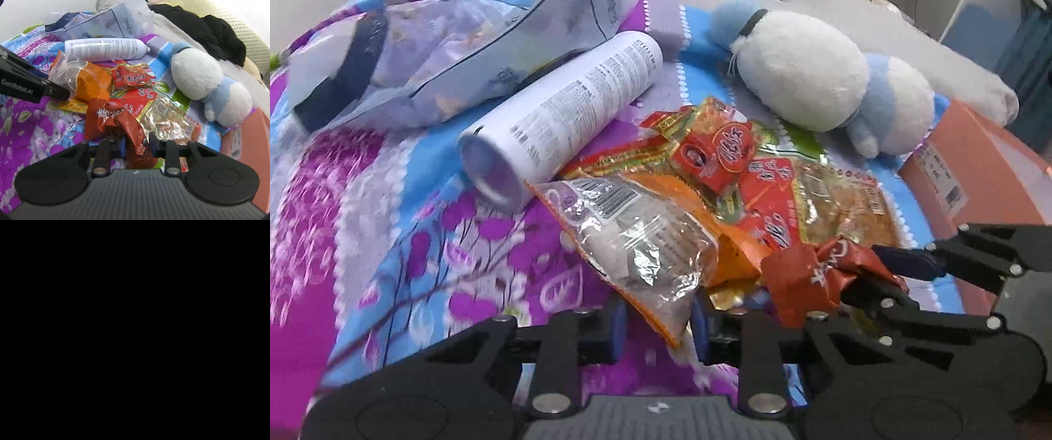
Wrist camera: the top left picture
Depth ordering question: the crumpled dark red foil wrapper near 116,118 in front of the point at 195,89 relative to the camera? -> yes
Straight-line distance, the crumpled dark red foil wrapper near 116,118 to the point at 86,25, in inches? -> 9
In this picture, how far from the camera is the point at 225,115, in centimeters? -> 21
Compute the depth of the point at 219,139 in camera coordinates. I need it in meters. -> 0.22
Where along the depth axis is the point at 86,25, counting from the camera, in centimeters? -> 23
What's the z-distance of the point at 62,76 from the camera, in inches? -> 7
